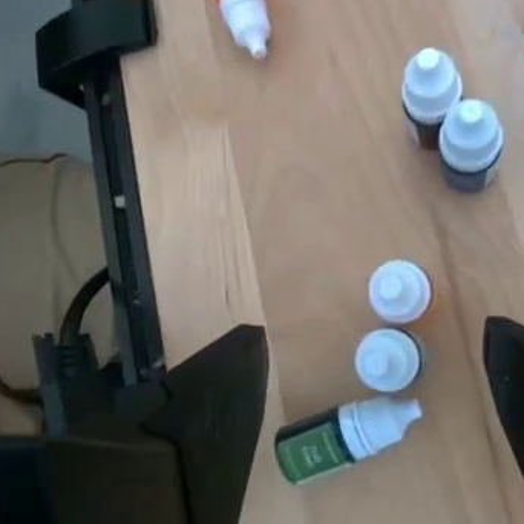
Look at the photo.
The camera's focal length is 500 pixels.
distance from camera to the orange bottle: 186 millimetres
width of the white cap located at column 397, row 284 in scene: 17 millimetres
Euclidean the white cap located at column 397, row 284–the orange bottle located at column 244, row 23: 119 millimetres
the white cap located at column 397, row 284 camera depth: 134 millimetres
